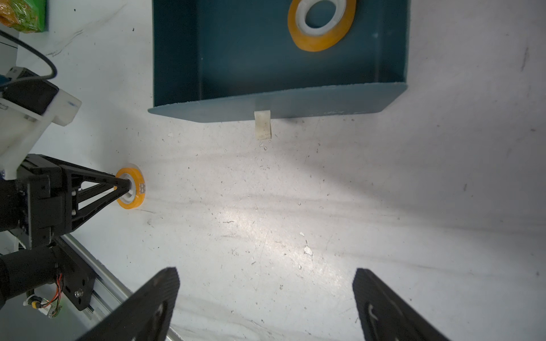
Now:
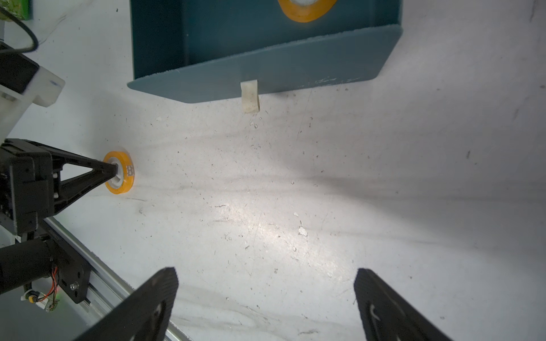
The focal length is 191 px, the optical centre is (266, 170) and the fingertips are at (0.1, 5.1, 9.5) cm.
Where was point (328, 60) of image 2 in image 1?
[338, 100]
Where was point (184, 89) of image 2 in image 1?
[200, 114]
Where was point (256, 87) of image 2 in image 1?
[269, 116]
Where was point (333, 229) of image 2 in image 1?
[338, 250]
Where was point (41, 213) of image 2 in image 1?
[58, 229]
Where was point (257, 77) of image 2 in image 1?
[271, 108]
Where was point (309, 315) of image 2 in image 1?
[312, 331]
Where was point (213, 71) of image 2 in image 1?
[231, 104]
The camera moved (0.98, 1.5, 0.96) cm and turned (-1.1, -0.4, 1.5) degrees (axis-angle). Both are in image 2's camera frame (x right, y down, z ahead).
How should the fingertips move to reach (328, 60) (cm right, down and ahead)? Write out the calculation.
Same point in image 1: (338, 100)
Lens distortion: small
Without the rotation = (338, 100) rotated by (1.1, 0.4, -1.5) degrees = (338, 94)
Disparity in y = 94 − 60 = 34 px
Pixels from centre = 94 − 170 = -76 px
Depth = (focal length × move down − pixels from centre × move ahead) / disparity = (191 × 1.5 − (-76) × 0.96) / 34 = (286.5 − (-72.96)) / 34 = 359.46 / 34 = 10.6 cm
Right of the camera ≈ 3.4 cm
Down from the camera ≈ -5.7 cm
Offset = (right, down, depth) − fingertips = (3.4, -5.7, 10.6) − (0.1, 5.1, 9.5) = (3.3, -10.8, 1.1) cm
Between the fingers? no
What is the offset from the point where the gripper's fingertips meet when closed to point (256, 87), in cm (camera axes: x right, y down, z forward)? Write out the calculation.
Same point in image 1: (269, 116)
Lens distortion: small
Without the rotation = (269, 116) rotated by (1.1, 0.4, -1.5) degrees = (269, 112)
Disparity in y = 112 − 87 = 25 px
Pixels from centre = 112 − 170 = -58 px
Depth = (focal length × move down − pixels from centre × move ahead) / disparity = (191 × 1.5 − (-58) × 0.96) / 25 = (286.5 − (-55.68)) / 25 = 342.18 / 25 = 13.7 cm
Right of the camera ≈ -0.8 cm
Down from the camera ≈ -5.6 cm
Offset = (right, down, depth) − fingertips = (-0.8, -5.6, 13.7) − (0.1, 5.1, 9.5) = (-0.9, -10.7, 4.2) cm
Between the fingers? no
